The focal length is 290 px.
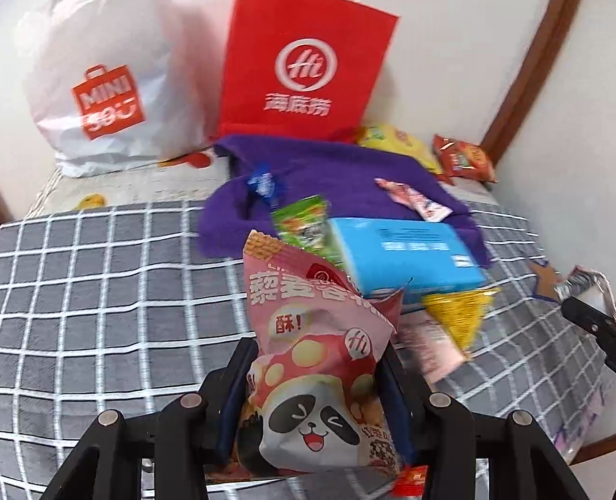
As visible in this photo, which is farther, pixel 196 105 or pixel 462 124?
pixel 462 124

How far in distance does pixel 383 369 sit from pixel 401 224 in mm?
219

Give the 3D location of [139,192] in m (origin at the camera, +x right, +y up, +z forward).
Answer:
(-0.213, 0.076, 0.320)

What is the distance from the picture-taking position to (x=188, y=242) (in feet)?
0.91

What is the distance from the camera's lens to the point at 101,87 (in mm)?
248

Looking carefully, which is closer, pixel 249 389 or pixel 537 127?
pixel 249 389

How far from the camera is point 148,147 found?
345 millimetres

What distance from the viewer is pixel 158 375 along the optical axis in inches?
7.17

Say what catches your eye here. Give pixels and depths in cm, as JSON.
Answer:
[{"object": "pink panda snack pack", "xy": [315, 368], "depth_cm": 8.1}]

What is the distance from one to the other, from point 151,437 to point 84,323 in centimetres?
20.0

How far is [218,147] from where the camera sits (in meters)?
0.39

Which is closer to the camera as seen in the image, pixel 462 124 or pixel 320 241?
pixel 320 241

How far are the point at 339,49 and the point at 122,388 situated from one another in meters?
0.47

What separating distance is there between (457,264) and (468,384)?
0.399ft

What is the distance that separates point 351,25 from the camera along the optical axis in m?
0.32

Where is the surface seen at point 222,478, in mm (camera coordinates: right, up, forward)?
(-26, -66, 62)

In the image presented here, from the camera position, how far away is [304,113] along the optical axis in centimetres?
41.5

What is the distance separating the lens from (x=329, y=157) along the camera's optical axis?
44.9cm
